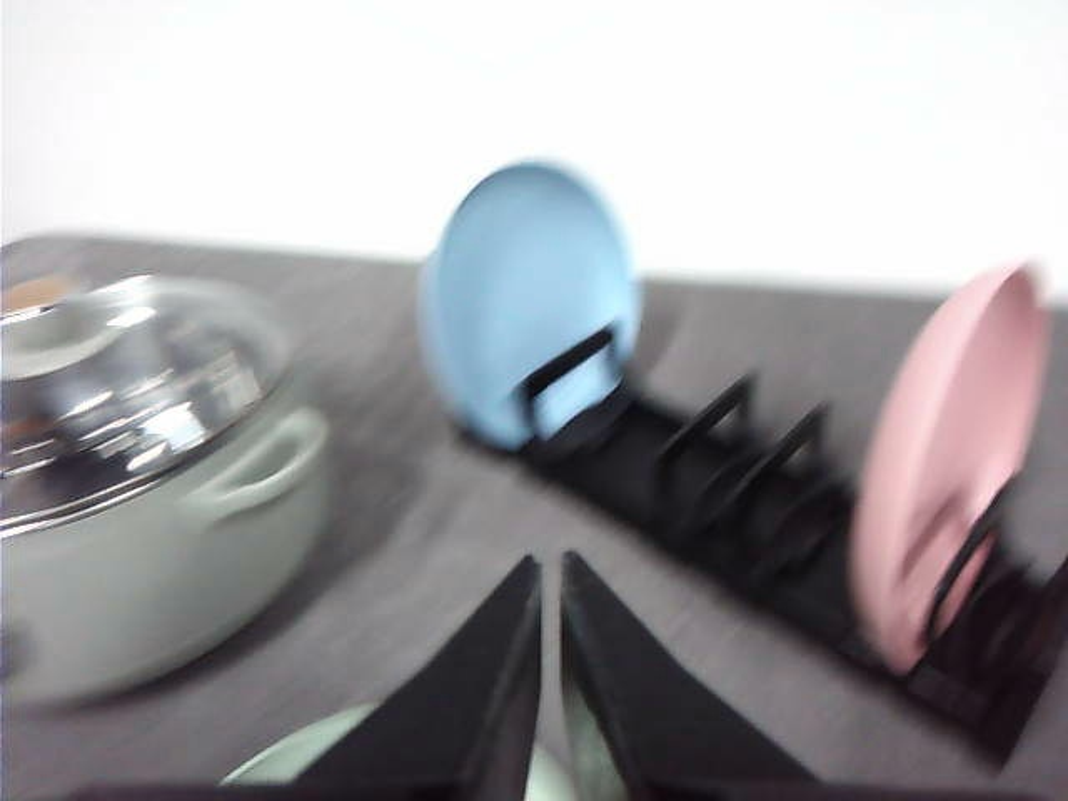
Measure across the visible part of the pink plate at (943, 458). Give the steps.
Physical size: about 18.5 cm
Opposite edges: (863, 625), (1027, 273)
Apparent size = sqrt((1027 - 863)^2 + (625 - 273)^2) = 388 px
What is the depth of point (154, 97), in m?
0.85
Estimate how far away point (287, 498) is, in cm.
40.6
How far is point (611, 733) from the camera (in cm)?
7.5
